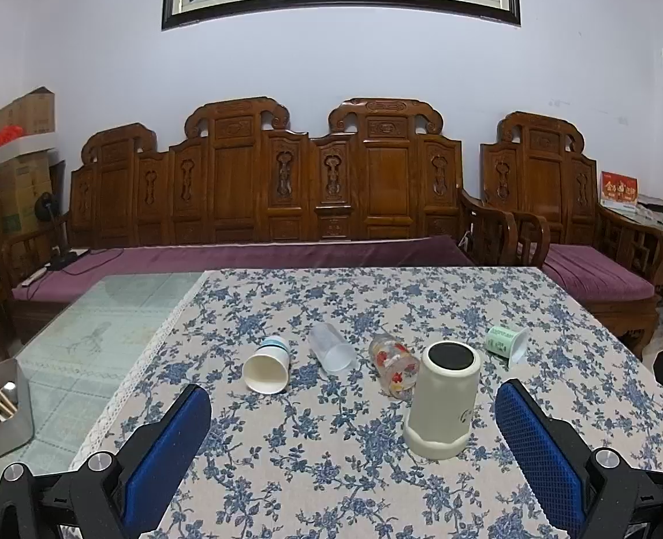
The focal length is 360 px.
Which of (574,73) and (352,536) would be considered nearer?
(352,536)

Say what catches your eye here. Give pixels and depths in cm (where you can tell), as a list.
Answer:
- carved wooden bench (268, 204): 160.8 cm
- clear plastic cup (331, 346)
- tall cream cup (443, 409): 35.9 cm
- white paper cup (267, 372): 51.1 cm
- green cup (506, 342): 54.5 cm
- flower-printed glass (393, 364)

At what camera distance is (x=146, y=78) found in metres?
1.498

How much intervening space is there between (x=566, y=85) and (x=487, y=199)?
2.724ft

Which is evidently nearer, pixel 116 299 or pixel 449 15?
pixel 116 299

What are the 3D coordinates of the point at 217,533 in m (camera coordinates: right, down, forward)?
(-0.129, 0.282, 0.291)

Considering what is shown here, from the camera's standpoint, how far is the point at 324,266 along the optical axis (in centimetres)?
130.8

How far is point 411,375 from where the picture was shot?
54.2cm

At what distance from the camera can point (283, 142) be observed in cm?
156.3

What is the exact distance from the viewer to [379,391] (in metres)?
0.516

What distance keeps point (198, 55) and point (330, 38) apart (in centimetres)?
65.5

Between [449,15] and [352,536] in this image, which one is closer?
[352,536]

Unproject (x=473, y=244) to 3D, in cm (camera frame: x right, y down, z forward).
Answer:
(56.7, -10.4, 134.4)

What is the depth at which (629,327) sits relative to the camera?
1.061m

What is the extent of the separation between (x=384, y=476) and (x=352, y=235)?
51.22 inches

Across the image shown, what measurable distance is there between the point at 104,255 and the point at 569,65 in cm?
261.1

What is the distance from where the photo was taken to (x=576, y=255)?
4.369 feet

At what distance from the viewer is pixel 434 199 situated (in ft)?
5.126
